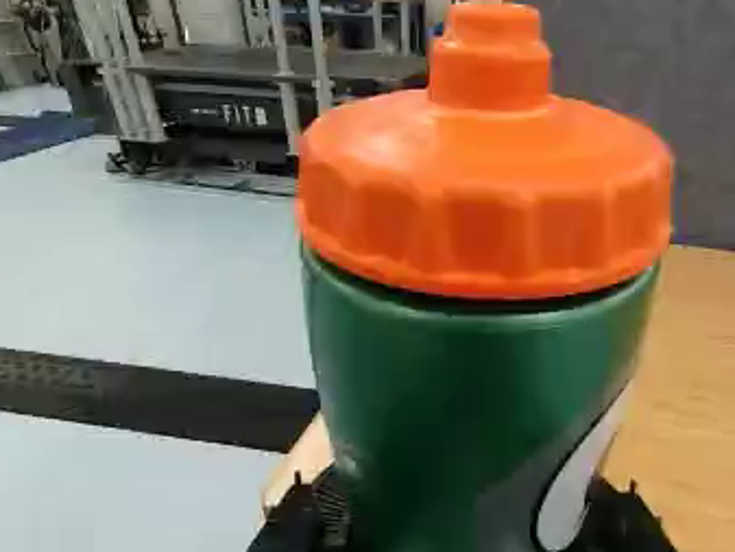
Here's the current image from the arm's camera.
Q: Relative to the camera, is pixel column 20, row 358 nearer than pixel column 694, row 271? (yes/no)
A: No
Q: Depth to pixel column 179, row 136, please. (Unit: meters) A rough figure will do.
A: 3.3 m
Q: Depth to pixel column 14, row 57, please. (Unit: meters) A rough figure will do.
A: 7.3 m
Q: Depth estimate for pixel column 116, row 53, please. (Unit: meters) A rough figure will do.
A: 3.0 m
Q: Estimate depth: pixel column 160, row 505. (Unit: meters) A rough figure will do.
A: 1.2 m
